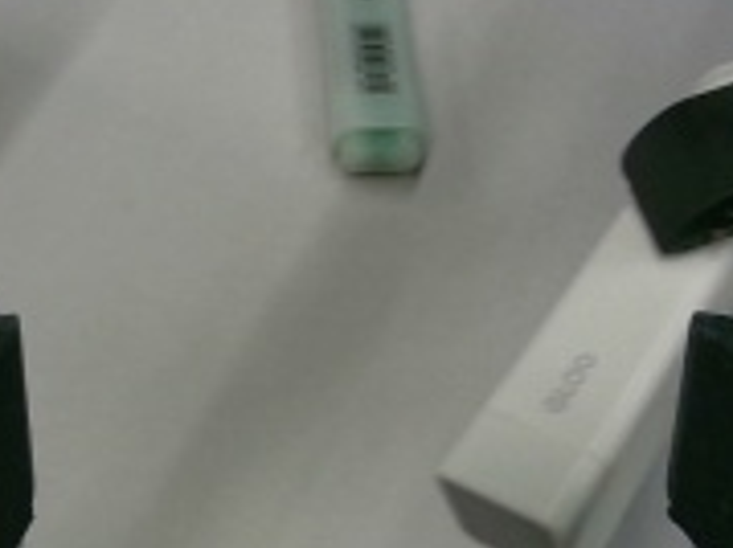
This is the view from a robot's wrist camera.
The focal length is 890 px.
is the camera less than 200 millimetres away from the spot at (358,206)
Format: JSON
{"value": false}
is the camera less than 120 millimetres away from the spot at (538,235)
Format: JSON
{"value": false}
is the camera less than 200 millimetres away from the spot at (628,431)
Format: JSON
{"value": true}
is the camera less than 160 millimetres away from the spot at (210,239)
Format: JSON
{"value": false}
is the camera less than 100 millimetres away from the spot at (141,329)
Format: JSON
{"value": false}
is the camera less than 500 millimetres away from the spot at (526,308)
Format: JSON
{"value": true}
